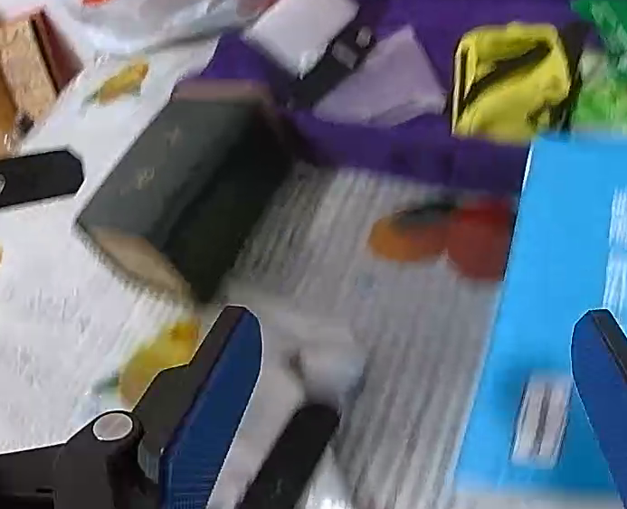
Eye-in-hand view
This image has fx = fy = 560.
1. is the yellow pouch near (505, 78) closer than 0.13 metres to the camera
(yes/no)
no
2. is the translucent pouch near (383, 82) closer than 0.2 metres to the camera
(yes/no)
no
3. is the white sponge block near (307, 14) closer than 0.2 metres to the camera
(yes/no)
no
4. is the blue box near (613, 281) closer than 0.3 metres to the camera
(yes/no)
yes
